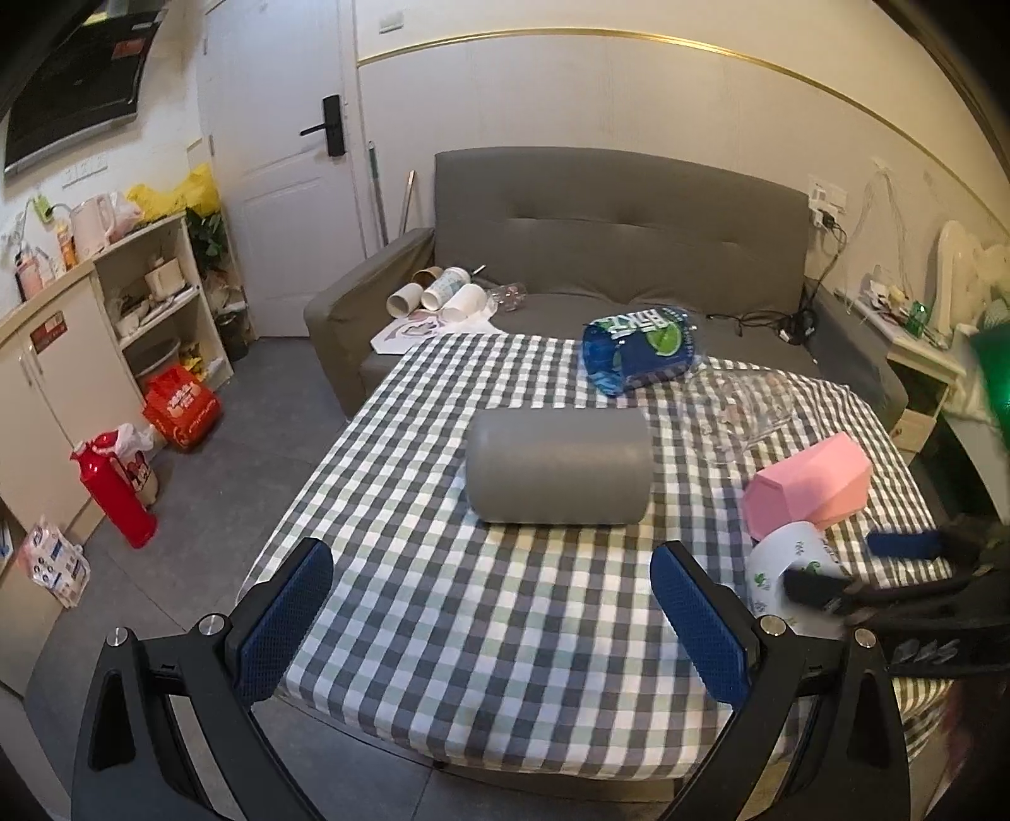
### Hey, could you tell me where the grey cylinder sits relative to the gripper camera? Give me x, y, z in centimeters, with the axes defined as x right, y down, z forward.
(3.6, 1.8, 19.8)

